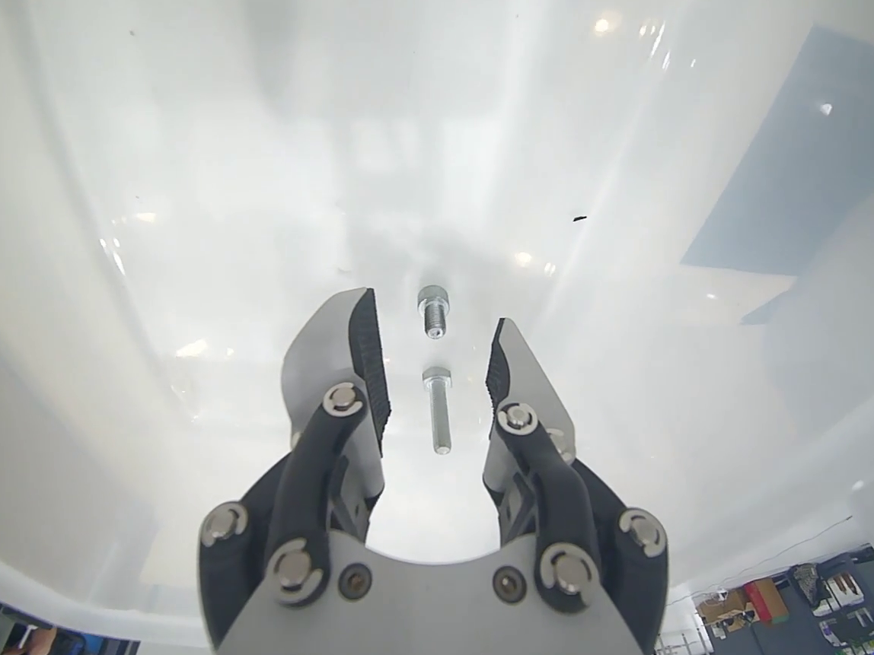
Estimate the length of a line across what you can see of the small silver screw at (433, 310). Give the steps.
True size ≈ 2.1 cm
Edges: (433, 285), (433, 338)
Size in the image = 338 − 285 = 53 px
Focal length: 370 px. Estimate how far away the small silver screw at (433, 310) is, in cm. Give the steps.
Distance = focal length × true size ÷ size in the image = 370 × 2.1 ÷ 53 = 14.7 cm
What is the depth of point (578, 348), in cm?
16.9
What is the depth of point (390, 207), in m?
0.12
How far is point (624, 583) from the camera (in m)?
0.06
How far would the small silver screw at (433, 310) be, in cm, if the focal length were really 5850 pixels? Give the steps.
Distance = focal length × true size ÷ size in the image = 5850 × 2.1 ÷ 53 = 231.8 cm
